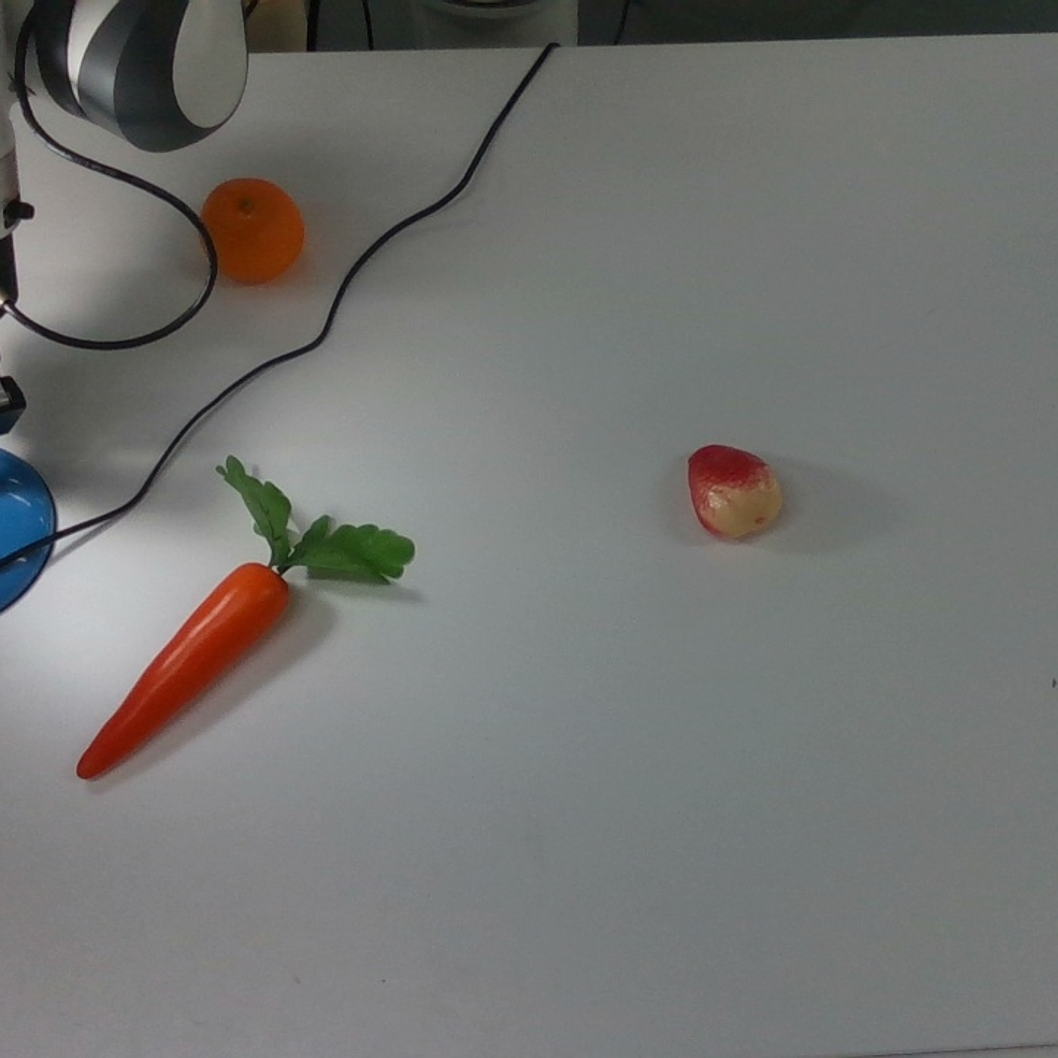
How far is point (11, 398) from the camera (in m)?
0.782
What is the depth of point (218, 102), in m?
0.728
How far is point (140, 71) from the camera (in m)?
0.690
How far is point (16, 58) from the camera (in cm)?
71.6
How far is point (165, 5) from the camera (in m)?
0.685
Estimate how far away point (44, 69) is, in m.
0.712
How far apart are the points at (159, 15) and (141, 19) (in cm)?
0.9
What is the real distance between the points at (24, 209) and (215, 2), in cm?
16.1
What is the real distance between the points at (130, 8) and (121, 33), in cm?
1.4
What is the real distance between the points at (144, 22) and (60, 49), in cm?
5.4
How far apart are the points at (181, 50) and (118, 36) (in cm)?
3.2
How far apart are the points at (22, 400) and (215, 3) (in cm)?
26.1
